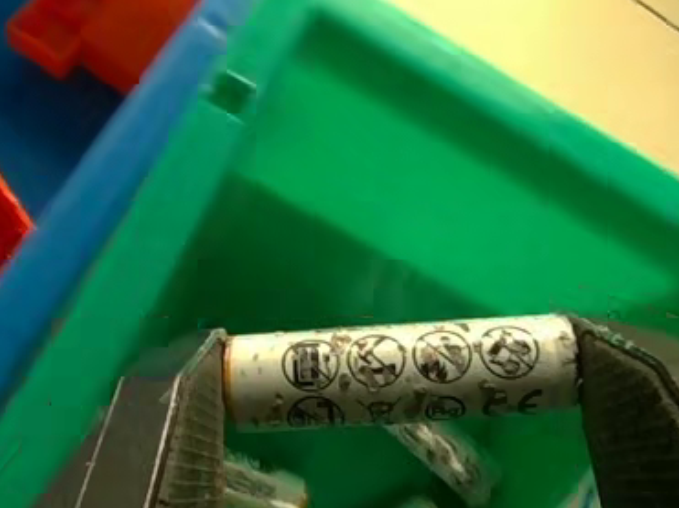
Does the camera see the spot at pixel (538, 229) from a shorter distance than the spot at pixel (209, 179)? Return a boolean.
false
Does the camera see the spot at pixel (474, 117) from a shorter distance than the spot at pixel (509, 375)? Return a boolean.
false
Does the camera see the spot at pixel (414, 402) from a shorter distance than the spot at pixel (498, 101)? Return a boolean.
true
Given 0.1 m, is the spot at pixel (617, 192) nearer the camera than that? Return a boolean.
false
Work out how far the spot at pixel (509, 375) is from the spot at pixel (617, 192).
0.059 m
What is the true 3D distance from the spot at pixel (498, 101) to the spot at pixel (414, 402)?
0.065 m
